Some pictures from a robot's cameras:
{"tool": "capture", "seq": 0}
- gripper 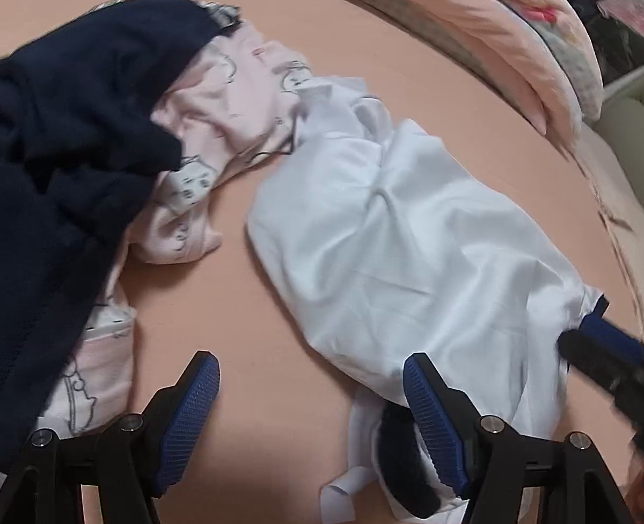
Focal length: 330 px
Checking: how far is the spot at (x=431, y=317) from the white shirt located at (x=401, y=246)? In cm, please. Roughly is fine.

3 cm

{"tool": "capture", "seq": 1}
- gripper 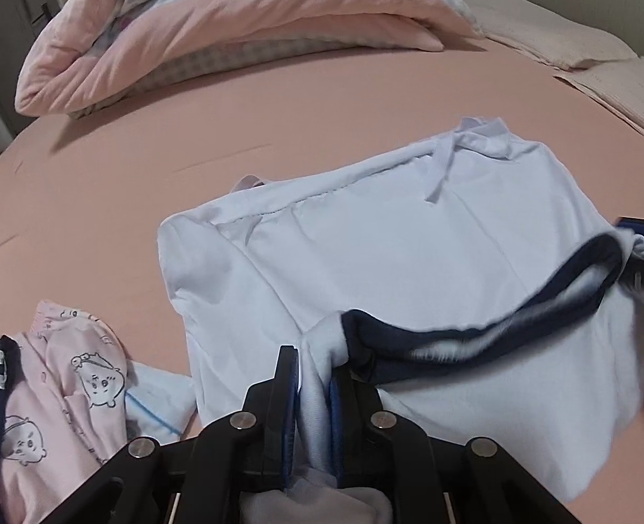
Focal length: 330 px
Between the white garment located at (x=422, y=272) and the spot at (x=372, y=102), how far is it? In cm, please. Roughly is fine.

27 cm

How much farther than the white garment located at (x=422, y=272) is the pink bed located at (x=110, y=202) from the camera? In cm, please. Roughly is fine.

11 cm

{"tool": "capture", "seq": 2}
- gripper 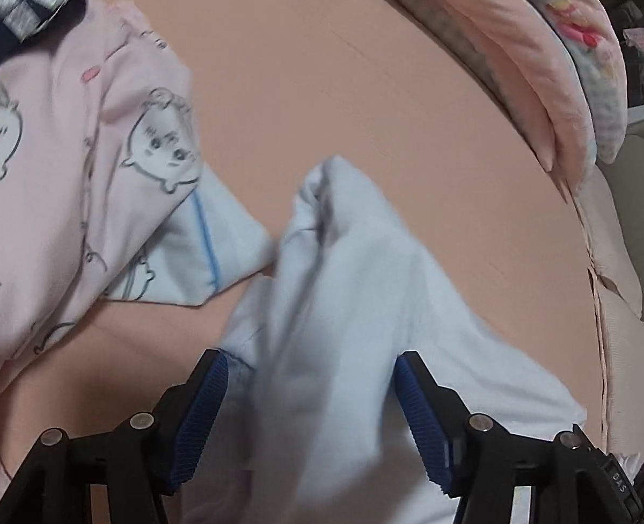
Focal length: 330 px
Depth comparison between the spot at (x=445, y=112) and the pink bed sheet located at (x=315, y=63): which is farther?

the spot at (x=445, y=112)

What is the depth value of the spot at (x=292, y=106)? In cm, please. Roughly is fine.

20 cm

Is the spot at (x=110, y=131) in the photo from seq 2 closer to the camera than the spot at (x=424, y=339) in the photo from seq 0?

yes

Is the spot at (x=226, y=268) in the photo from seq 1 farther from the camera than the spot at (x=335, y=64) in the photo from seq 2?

no

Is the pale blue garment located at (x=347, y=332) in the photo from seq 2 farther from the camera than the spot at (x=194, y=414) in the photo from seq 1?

no

